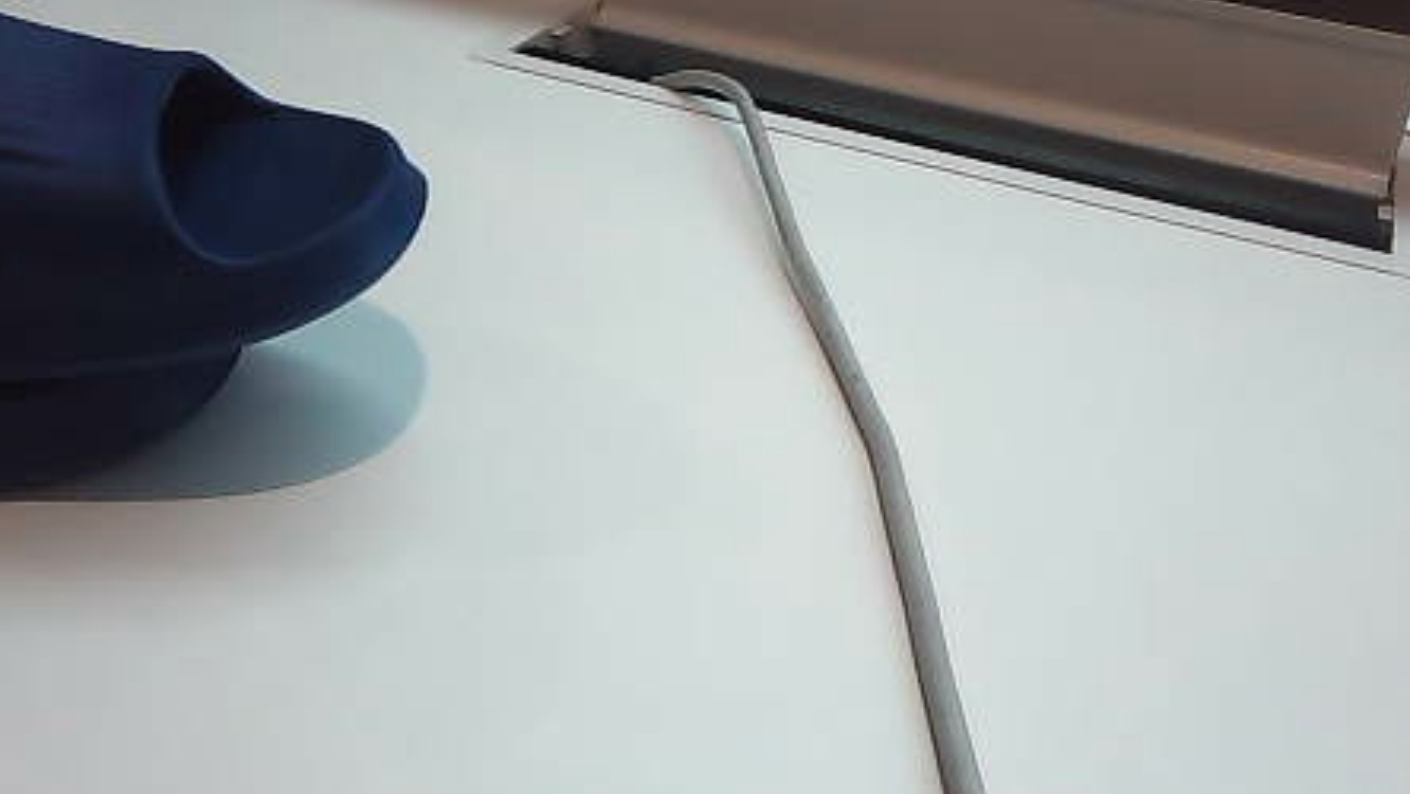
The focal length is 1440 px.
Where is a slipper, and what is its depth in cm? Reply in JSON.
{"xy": [20, 211], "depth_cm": 31.0}
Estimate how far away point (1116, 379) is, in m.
0.44
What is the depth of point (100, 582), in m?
0.33
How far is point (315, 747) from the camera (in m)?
0.29
